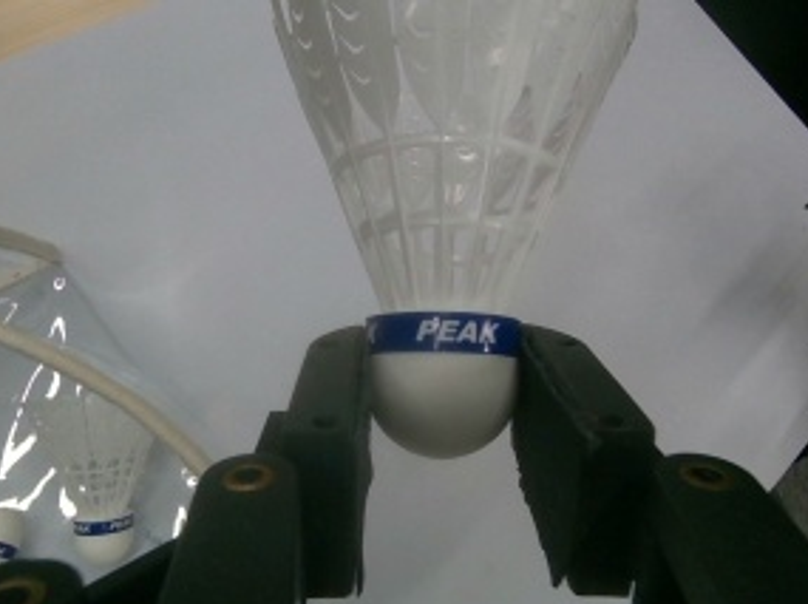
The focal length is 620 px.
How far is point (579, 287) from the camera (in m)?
0.416
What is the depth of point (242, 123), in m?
0.378
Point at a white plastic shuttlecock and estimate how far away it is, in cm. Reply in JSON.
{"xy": [97, 443], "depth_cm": 27.4}
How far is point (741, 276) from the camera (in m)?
0.457
